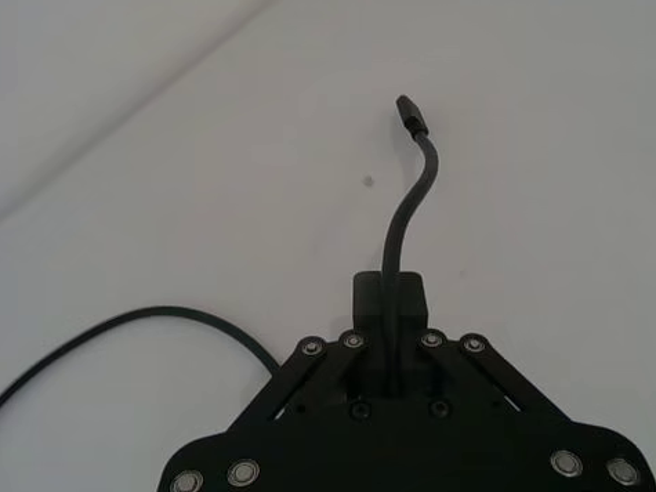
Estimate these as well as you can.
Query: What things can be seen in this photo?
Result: A black gripper, black cable and white surface
Query: I want to know how far the point at (116, 465) is from the camera. Report lengths in millimeters.
Result: 239
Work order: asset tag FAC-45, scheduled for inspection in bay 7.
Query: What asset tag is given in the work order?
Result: The asset tag in the work order is FAC-45.
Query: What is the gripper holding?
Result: A black cable
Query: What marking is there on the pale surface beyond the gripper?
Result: A small grey spot
